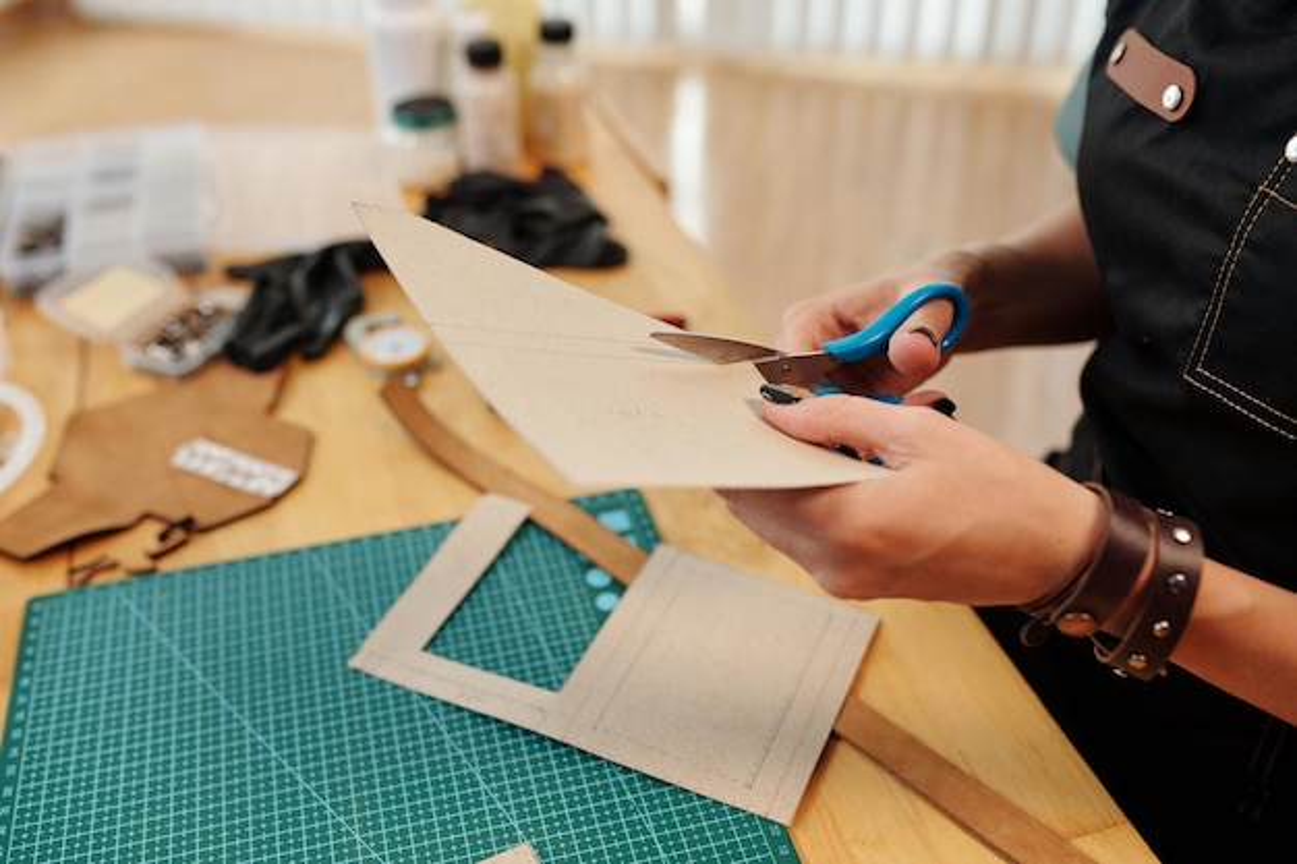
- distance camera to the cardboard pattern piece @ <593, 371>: 69.0 cm
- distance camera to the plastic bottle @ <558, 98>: 128.2 cm
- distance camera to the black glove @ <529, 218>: 118.4 cm
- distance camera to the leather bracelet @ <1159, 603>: 68.9 cm
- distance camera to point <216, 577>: 85.2 cm
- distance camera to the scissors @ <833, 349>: 78.8 cm
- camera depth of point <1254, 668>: 70.5 cm
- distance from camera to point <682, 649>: 79.2 cm
